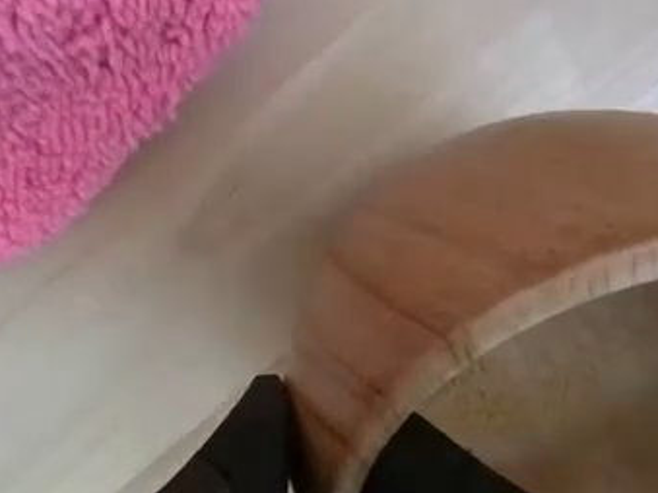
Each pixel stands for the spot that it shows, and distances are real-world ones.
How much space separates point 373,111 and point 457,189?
47 mm

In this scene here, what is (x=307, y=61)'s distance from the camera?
12.6cm

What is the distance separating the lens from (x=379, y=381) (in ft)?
0.25

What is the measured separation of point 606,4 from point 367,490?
0.12 m

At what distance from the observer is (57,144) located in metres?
0.09

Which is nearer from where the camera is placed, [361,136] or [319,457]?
[319,457]

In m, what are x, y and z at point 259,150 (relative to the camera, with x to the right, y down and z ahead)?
(-0.014, -0.019, 0.128)

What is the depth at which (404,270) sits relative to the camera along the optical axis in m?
0.09

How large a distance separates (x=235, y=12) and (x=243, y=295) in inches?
2.42

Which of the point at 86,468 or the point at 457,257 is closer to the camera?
the point at 457,257

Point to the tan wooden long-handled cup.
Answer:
(540, 325)

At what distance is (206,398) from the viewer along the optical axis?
0.460ft

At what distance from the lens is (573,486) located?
0.438 feet

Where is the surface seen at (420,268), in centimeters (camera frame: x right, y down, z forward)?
(1.2, 0.3, 8.5)

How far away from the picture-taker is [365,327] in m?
0.09

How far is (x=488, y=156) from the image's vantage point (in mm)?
97
